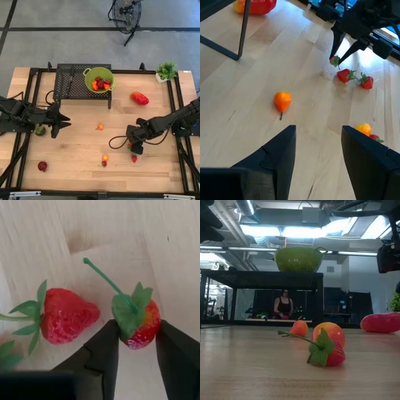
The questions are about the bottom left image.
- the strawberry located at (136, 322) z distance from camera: 9.2 centimeters.
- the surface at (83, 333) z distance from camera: 13.6 centimeters.
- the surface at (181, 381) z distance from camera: 7.1 centimeters.
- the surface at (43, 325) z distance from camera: 11.0 centimeters.
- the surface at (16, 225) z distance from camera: 13.5 centimeters.
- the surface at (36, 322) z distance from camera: 11.4 centimeters.
